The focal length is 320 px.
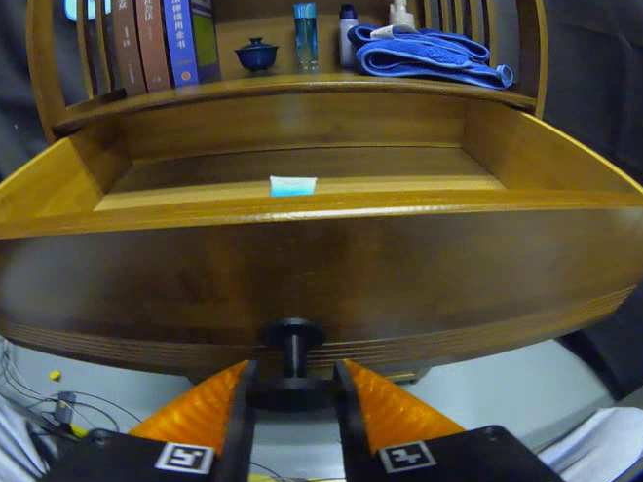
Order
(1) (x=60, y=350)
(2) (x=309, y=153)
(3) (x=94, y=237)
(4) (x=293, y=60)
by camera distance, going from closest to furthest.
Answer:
1. (3) (x=94, y=237)
2. (1) (x=60, y=350)
3. (2) (x=309, y=153)
4. (4) (x=293, y=60)

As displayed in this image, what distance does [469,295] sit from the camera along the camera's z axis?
0.137 metres

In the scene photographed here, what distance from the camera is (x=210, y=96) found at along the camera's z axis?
0.828 ft

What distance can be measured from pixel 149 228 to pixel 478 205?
4.64 inches

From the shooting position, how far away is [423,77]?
31.2cm

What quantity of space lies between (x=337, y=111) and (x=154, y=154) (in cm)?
25.7

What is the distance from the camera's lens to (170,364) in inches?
5.94

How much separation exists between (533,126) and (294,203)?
27.1 centimetres

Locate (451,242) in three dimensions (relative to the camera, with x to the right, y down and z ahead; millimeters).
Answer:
(50, 1, 115)

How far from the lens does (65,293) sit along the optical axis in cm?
12.2

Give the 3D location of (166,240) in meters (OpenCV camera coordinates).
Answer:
(-0.055, 0.000, 0.104)

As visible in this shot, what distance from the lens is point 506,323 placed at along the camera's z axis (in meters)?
0.158

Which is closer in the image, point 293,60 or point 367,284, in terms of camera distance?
point 367,284

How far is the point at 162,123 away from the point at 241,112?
108 mm

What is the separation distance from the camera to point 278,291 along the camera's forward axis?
125 millimetres

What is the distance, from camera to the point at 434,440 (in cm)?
6.5

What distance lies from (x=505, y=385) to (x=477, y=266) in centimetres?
74.1

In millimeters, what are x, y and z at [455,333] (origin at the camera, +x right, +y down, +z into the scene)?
(73, 57, 157)

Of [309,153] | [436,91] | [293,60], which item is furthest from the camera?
[293,60]

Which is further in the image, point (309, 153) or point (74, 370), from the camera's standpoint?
point (74, 370)

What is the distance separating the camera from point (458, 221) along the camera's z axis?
0.108m

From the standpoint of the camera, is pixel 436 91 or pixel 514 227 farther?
pixel 436 91

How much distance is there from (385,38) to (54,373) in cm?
117.1
